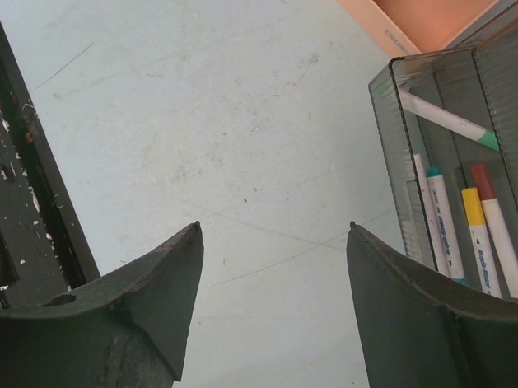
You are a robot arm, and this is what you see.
**Is the pale marker at (x=470, y=194) inside 5 in of the manipulator's finger tips? True or false?**
false

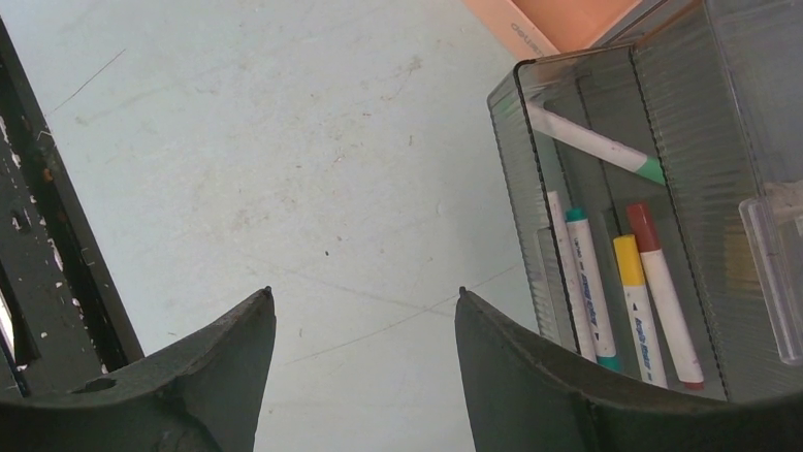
**Is the teal-capped marker at (x=576, y=216) inside 4 in of the manipulator's finger tips? True or false?**
false

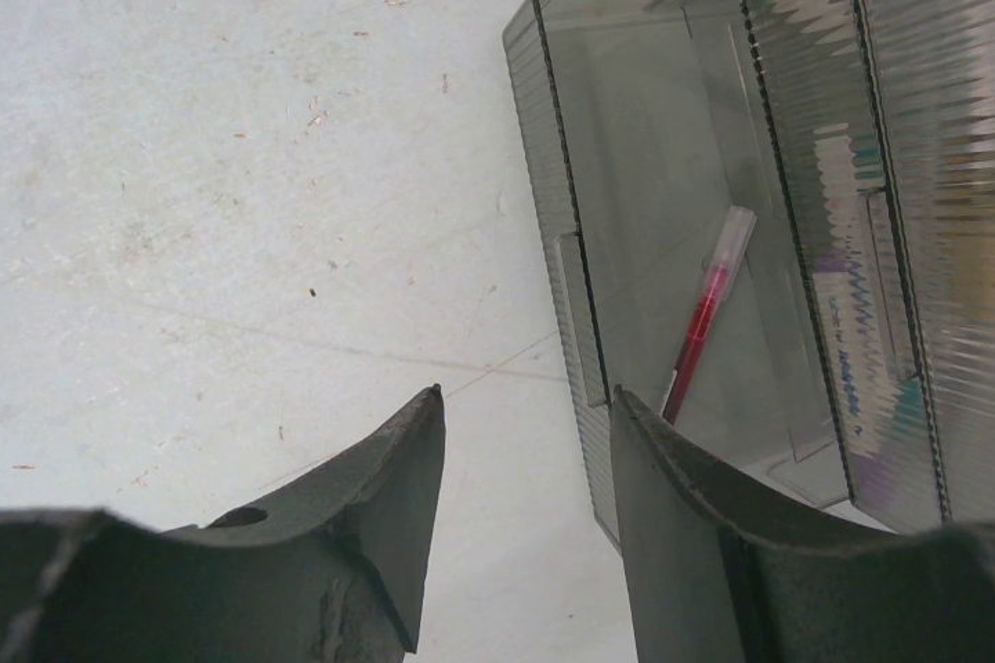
**Is the red pen inside 5 in of the manipulator's finger tips? True or false?**
false

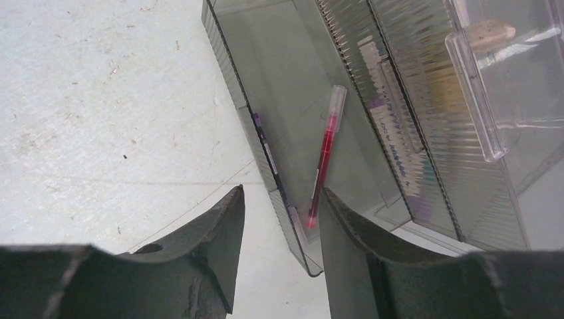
**Is the red pen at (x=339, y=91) inside 13 in of the manipulator's finger tips? True or false?**
true

